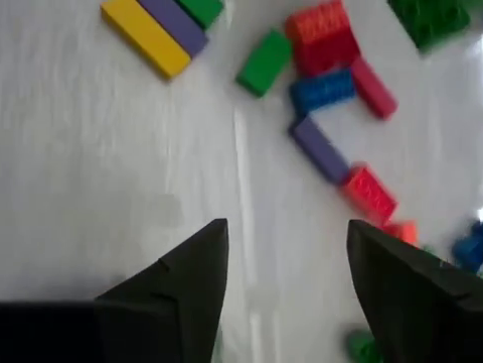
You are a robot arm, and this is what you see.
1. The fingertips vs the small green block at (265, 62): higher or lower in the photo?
Lower.
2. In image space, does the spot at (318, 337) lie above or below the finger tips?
Below.
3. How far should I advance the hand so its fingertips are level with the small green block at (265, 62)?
235 mm.
